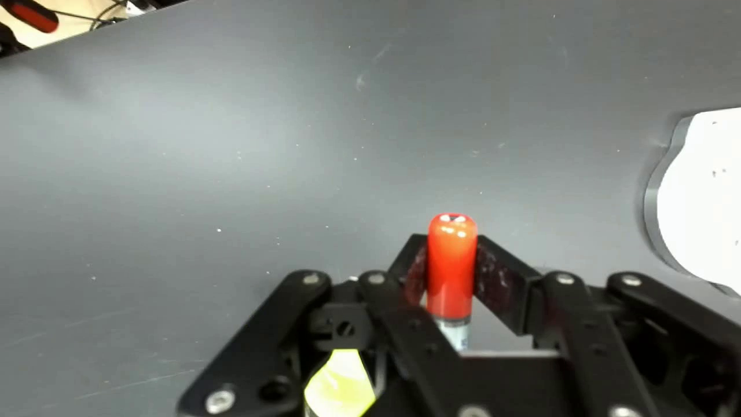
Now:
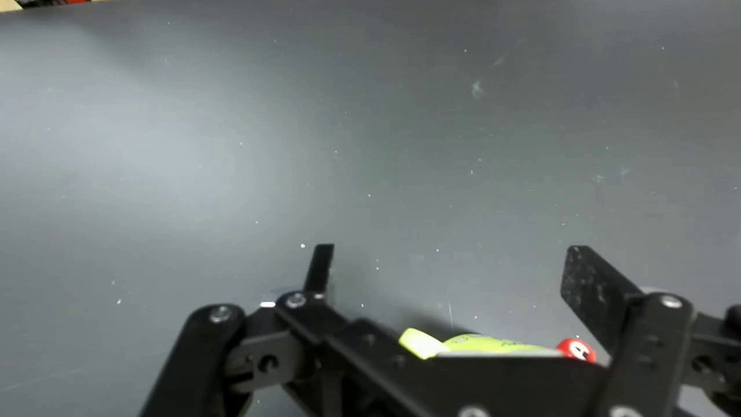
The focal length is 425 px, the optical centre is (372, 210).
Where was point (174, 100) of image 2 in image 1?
[108, 124]
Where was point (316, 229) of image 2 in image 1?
[227, 216]
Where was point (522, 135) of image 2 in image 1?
[403, 120]
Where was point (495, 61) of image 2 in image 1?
[379, 52]
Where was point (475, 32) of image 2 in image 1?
[359, 26]
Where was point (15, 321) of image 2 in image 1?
[26, 295]
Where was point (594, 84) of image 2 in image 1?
[477, 61]
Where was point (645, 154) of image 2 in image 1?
[525, 125]
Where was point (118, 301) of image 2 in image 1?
[90, 279]
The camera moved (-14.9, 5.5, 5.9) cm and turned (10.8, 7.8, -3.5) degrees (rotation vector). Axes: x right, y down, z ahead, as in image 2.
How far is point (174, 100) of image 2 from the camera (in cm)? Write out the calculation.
Same point in image 1: (108, 124)
Lens distortion: small
Without the rotation = (108, 124) rotated by (-10.8, -7.8, 3.5) degrees = (32, 182)
Disparity in x = 32 - 174 = -142 px
Pixels from centre = 32 - 372 = -340 px
Depth = (focal length * move right - pixels from centre * move ahead) / disparity = (425 * (-14.9) - (-340) * 5.9) / (-142) = (-6332.5 - (-2006)) / (-142) = -4326.5 / (-142) = 30.5 cm
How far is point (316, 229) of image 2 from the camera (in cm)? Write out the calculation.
Same point in image 1: (227, 216)
Lens distortion: small
Without the rotation = (227, 216) rotated by (-10.8, -7.8, 3.5) degrees = (152, 289)
Disparity in x = 152 - 316 = -164 px
Pixels from centre = 152 - 372 = -220 px
Depth = (focal length * move right - pixels from centre * move ahead) / disparity = (425 * (-14.9) - (-220) * 5.9) / (-164) = (-6332.5 - (-1298)) / (-164) = -5034.5 / (-164) = 30.7 cm
